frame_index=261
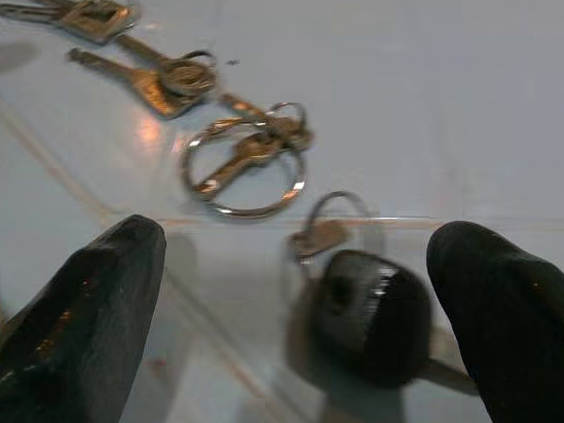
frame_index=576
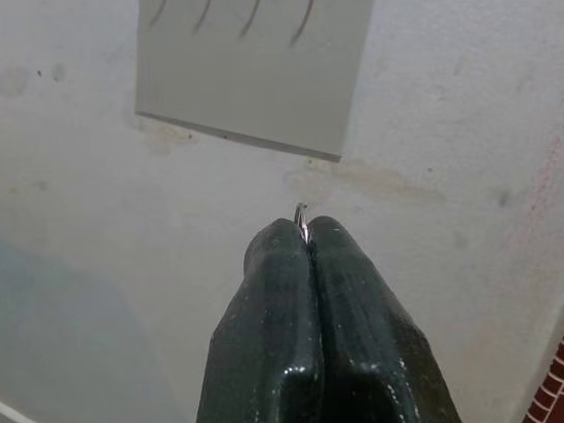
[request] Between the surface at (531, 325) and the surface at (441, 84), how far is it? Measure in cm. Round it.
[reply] 27 cm
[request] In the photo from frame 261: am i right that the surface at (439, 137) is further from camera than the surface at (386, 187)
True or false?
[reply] true
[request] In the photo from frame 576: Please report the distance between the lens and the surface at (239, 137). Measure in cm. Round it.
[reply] 50 cm
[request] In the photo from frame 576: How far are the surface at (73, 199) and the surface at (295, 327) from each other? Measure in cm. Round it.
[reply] 67 cm
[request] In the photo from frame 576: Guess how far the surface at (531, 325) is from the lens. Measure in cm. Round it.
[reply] 44 cm
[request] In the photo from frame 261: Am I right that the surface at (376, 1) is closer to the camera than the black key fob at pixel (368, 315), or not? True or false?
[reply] false
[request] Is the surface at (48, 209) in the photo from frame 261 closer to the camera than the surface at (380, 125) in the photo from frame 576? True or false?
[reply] true
